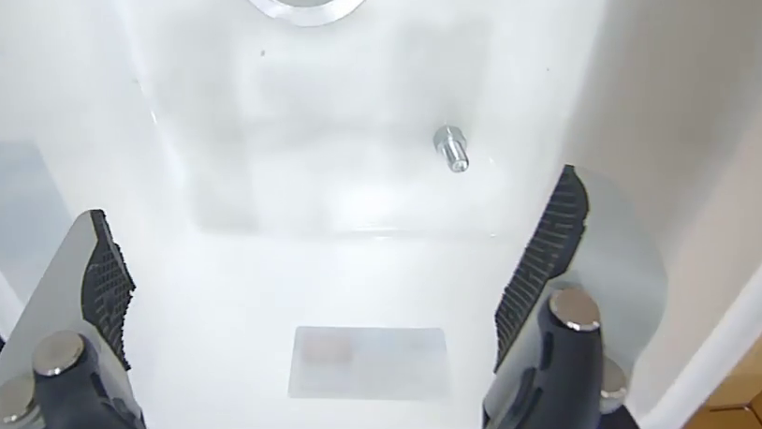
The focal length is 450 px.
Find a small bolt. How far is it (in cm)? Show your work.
Location: (453, 147)
Edges: (444, 125), (460, 173)
Span in the image = sqrt((460 - 444)**2 + (173 - 125)**2) = 51 px
Physical span ~ 2.1 cm
Depth = focal length * physical span / span in the image = 450 * 2.1 / 51 = 18.5 cm
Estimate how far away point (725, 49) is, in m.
0.109
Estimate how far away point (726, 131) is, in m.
0.109
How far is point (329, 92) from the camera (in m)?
0.177
